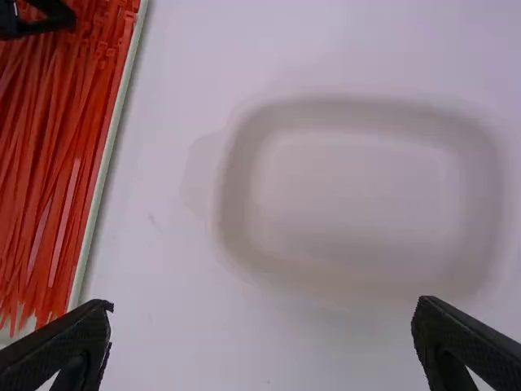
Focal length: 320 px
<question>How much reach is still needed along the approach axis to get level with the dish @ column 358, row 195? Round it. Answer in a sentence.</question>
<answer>Ignoring sideways offset, the dish @ column 358, row 195 is ahead of the fingertips along the tool axis by 0.15 m.</answer>
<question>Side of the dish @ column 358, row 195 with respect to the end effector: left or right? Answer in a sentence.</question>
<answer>The side of the gripper that the dish @ column 358, row 195 is on is the right.</answer>
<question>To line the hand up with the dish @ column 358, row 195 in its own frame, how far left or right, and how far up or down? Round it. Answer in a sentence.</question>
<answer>The sideways and vertical offset from the gripper's axis to the dish @ column 358, row 195 is 0.07 m right and 0.03 m down.</answer>
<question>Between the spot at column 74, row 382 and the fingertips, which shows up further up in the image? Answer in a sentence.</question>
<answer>In the image, the fingertips appear further up.</answer>
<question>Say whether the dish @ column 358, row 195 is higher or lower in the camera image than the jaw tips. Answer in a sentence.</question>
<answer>In the camera image, the dish @ column 358, row 195 appears higher than the jaw tips.</answer>
